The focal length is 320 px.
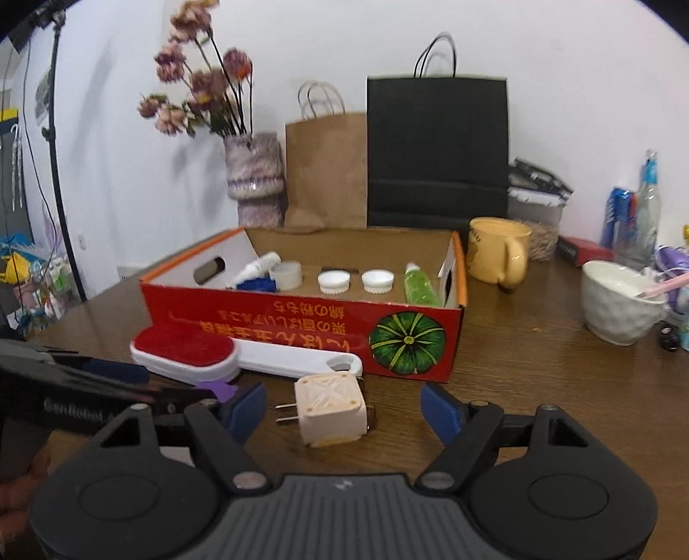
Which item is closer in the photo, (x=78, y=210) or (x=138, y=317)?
(x=138, y=317)

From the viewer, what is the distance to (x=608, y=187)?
459 mm

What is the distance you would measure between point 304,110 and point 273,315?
1.939 feet

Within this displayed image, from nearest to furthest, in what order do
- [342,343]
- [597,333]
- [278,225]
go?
[342,343], [597,333], [278,225]

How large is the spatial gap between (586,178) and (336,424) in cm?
66.8

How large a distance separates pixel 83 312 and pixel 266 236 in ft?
1.157

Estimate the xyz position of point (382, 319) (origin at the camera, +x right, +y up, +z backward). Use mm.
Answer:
(27, -6, -237)

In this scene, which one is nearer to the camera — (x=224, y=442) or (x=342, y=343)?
(x=224, y=442)

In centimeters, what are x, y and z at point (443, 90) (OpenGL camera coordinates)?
(16.6, 37.3, -43.2)

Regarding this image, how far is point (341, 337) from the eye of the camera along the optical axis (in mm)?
256

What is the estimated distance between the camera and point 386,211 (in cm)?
57.0

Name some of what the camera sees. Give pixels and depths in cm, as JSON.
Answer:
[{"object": "black bag", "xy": [435, 147], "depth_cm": 48.4}, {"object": "red cardboard box", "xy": [310, 332], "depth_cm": 26.2}, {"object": "brown paper bag", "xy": [325, 168], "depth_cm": 61.8}, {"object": "yellow mug", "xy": [497, 254], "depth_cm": 40.2}, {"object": "cream plug adapter", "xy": [329, 409], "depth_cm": 19.1}, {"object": "white bowl", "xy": [620, 302], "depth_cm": 24.0}]

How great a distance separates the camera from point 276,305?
0.259 m

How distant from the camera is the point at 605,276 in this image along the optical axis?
0.311 meters

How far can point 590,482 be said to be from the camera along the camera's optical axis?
0.146ft

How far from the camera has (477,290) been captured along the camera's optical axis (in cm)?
40.8

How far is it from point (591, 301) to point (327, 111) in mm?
629

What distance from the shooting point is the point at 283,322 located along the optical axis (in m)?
0.265
